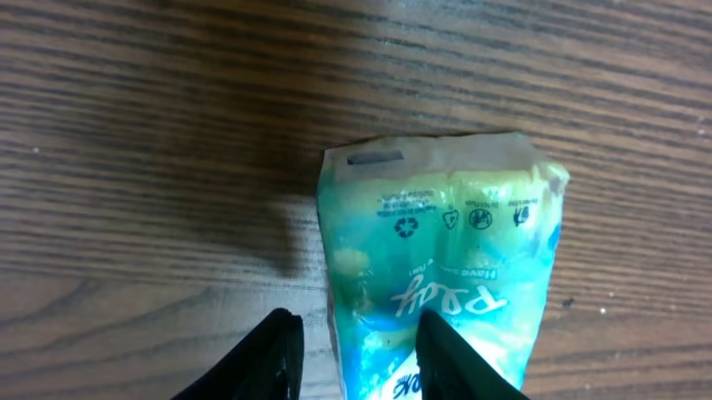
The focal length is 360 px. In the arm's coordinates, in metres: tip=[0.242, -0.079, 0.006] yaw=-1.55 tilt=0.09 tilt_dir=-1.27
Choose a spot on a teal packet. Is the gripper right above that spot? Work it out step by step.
Teal packet: at (441, 206)
Going straight down, the gripper lands at: (353, 328)
Error right in the picture ≈ 0.019 m
Error up in the picture ≈ 0.038 m
Picture right, in the arm's axes = (cos(yaw), sin(yaw)) = (cos(-1.55), sin(-1.55)) = (0.021, -1.000)
Picture up, in the arm's axes = (-sin(yaw), cos(yaw)) = (1.000, 0.021)
Move = error right × picture right + error up × picture up = 0.019 × (0.021, -1.000) + 0.038 × (1.000, 0.021) = (0.038, -0.018) m
Goal = tip + move = (0.242, -0.079) + (0.038, -0.018) = (0.280, -0.097) m
Distance to move = √(0.038² + (-0.018)²) = 0.042 m
Lined up (within 0.02 m)? 0.042 ≥ 0.02, so no
